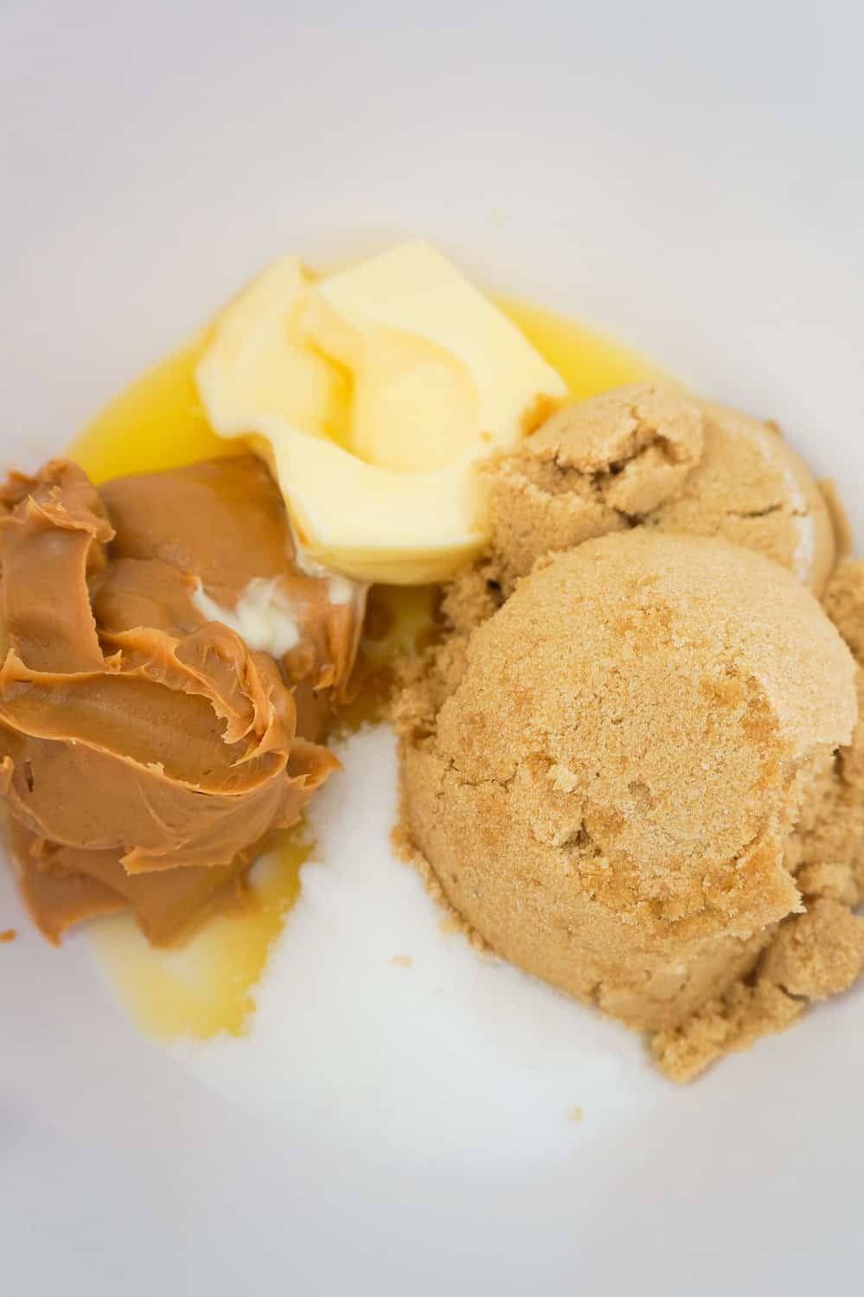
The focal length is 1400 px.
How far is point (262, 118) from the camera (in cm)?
22.8
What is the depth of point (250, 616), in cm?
21.4
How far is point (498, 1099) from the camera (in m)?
0.216
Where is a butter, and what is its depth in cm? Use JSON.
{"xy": [375, 406], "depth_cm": 22.6}
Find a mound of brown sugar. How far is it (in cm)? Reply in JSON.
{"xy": [658, 484], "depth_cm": 21.4}
